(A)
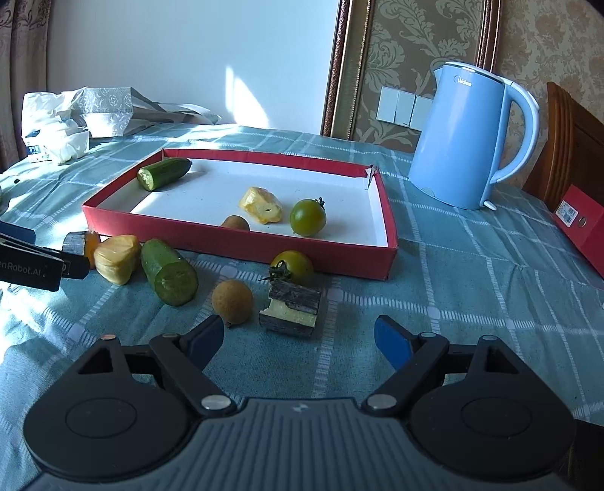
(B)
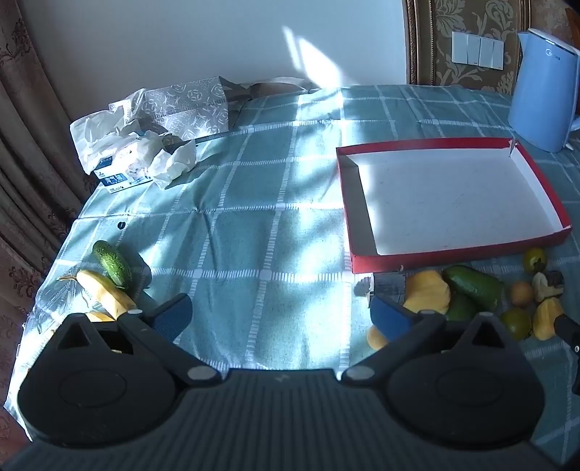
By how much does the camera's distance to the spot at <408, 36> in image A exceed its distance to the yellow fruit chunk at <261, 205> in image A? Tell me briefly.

0.217 m more distance.

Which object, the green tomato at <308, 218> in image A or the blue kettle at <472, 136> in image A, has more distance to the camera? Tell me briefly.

the blue kettle

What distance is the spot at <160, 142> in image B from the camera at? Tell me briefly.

0.503 m or so.

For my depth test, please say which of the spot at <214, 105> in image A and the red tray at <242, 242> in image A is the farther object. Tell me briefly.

That would be the spot at <214, 105> in image A.

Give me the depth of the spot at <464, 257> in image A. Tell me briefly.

0.290 m or so.

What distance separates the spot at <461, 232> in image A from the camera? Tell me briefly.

That's 0.341 m.

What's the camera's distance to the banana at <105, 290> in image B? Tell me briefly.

Close to 0.292 m.

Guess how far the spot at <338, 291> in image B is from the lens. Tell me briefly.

I'd say 0.267 m.

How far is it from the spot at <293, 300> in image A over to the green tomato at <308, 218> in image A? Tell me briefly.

Roughly 0.109 m.

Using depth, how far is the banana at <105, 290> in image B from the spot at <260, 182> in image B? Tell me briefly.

Looks like 0.272 m.

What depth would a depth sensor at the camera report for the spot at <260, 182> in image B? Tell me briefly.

About 0.403 m from the camera.

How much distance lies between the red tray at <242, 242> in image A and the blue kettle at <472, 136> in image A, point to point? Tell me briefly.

Looks like 0.376 m.

